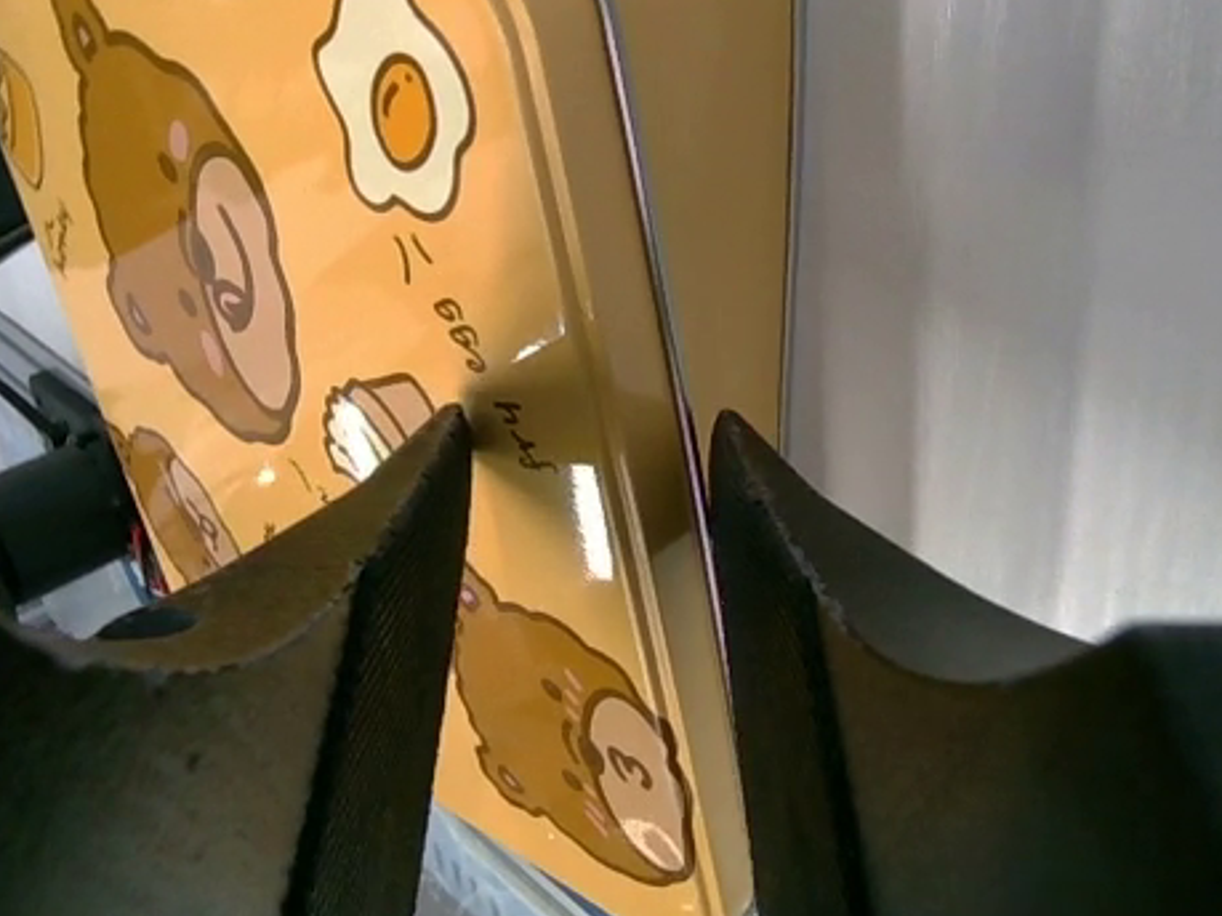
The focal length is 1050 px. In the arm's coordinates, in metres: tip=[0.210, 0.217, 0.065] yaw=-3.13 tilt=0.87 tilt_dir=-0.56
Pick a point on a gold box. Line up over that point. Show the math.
Gold box: pixel (382, 134)
Spot straight below the gripper: (588, 430)
Offset right in the image: about -0.027 m
Offset up in the image: about 0.040 m
Image right, in the arm's axes = (cos(yaw), sin(yaw)) = (cos(-3.13), sin(-3.13)) = (-1.000, -0.012)
Image up, in the arm's axes = (-sin(yaw), cos(yaw)) = (0.012, -1.000)
Move = offset right * image right + offset up * image up = -0.027 * (-1.000, -0.012) + 0.040 * (0.012, -1.000) = (0.027, -0.040) m
New position = tip + move = (0.210, 0.217) + (0.027, -0.040) = (0.237, 0.177) m
Distance to move = sqrt(0.027^2 + (-0.040)^2) = 0.048 m
Lined up before the move (within 0.02 m)? 0.048 >= 0.02, so no
